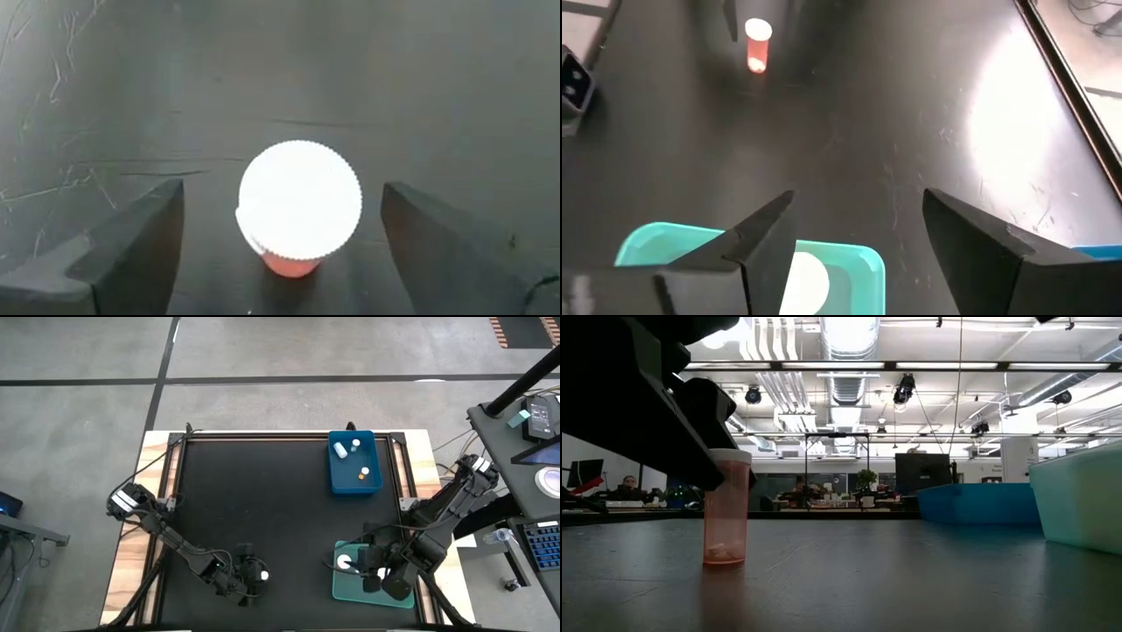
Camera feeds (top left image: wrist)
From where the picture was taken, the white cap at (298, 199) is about 9 centimetres away.
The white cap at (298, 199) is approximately 3 centimetres in width.
